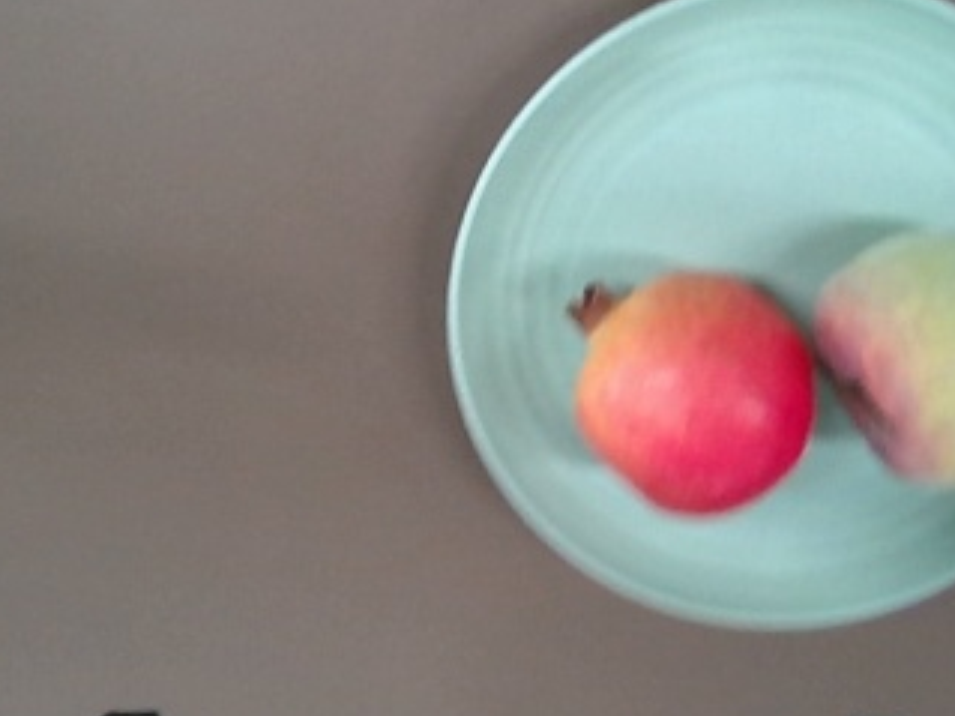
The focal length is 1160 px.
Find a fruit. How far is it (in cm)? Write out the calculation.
Pixel: (693, 396)
Endpoints: (688, 272), (701, 515)
Apparent size = sqrt((701 - 688)^2 + (515 - 272)^2) = 243 px
True size ≈ 7.8 cm
Depth = focal length * true size / apparent size = 1160 * 7.8 / 243 = 37.2 cm
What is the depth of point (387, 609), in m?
0.45
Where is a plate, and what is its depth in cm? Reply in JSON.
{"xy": [767, 124], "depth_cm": 38.8}
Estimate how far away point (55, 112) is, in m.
0.40
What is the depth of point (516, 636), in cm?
45.1
